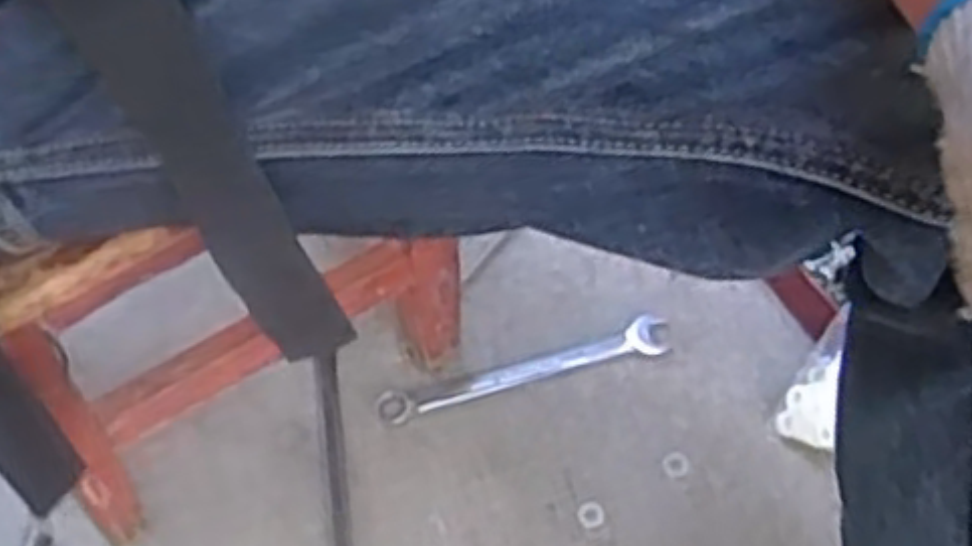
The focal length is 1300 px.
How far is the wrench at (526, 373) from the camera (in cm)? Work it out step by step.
Edge pixels: (377, 409), (667, 333)
True size parallel to the image plane ≈ 19.0 cm
Size in the image = √((667 - 377)² + (409 - 333)²) = 300 px
Distance from the camera = focal length × true size / size in the image = 1300 × 19.0 / 300 = 82.3 cm
